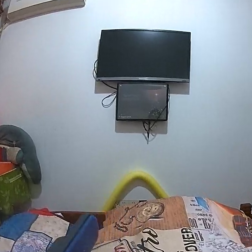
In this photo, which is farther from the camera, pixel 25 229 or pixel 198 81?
pixel 198 81

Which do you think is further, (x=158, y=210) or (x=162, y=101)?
(x=162, y=101)

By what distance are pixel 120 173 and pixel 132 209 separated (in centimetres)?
78.0

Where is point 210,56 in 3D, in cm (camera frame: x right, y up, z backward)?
(68.6, 61.9, -157.9)

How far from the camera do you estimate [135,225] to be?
0.726 meters

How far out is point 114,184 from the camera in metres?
1.664

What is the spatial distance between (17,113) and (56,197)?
0.841 m

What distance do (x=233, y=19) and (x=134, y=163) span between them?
5.240ft

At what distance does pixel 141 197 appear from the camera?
1639mm

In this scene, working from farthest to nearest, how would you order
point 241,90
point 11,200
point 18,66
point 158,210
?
1. point 18,66
2. point 241,90
3. point 11,200
4. point 158,210

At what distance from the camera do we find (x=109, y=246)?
0.623 metres

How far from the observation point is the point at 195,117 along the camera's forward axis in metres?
1.603

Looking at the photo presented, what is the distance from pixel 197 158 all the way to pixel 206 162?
0.084 meters

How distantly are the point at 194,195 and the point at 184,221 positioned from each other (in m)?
1.037

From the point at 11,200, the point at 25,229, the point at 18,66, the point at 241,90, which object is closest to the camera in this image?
the point at 25,229

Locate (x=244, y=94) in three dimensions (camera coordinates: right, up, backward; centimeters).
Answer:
(101.3, 30.9, -156.1)

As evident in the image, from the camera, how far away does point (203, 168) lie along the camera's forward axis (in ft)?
5.277

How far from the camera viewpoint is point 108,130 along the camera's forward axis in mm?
1661

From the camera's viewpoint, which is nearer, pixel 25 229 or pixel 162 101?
pixel 25 229

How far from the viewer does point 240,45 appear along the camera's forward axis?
1550 millimetres

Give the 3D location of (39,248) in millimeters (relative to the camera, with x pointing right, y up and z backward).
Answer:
(-452, -535, -778)

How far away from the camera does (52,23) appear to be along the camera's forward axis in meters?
1.686

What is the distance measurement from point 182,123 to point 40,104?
123.7cm
